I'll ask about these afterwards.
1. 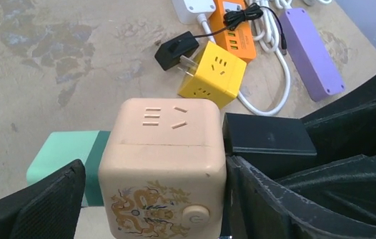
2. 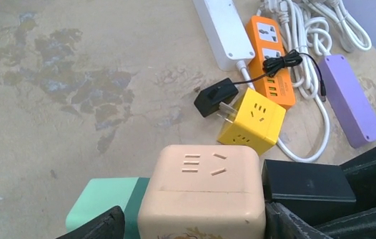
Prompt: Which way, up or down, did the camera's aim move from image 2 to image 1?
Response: Down.

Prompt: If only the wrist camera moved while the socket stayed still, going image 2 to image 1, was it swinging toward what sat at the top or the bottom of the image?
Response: The bottom.

